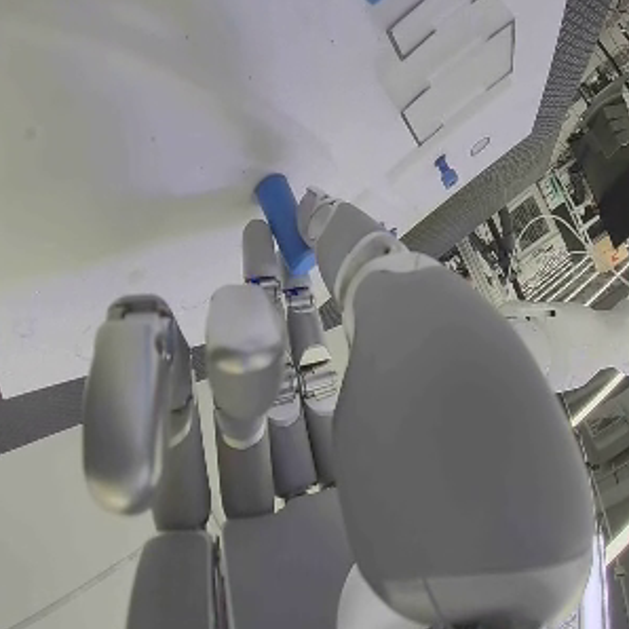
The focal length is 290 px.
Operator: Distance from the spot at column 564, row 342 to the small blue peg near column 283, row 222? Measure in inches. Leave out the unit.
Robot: 15.8
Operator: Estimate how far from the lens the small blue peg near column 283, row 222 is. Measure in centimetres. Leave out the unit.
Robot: 13.0
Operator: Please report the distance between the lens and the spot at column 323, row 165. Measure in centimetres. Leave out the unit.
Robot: 15.7
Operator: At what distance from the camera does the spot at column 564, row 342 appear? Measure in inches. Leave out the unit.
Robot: 11.6
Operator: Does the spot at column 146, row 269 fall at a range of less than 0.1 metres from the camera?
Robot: no
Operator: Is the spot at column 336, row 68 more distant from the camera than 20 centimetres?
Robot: no
